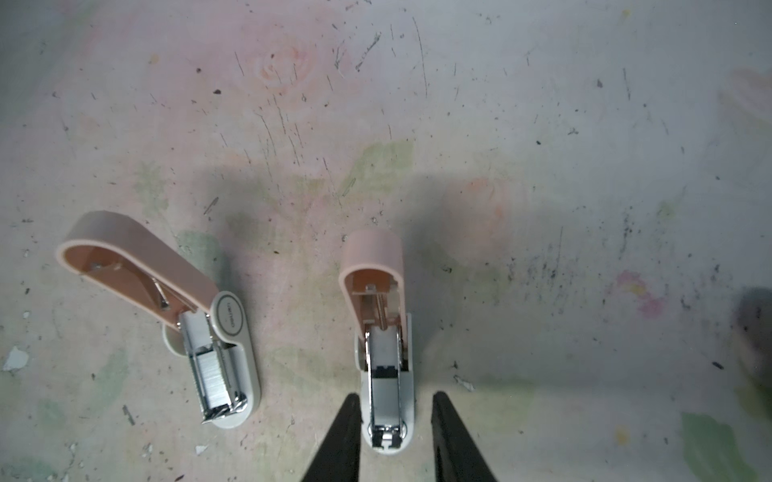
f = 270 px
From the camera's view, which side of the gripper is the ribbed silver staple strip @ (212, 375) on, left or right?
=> left
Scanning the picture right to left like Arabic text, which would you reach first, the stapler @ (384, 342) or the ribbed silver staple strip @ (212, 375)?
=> the stapler
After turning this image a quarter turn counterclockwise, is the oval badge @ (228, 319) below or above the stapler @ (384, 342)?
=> below
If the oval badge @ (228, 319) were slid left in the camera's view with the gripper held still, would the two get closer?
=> no
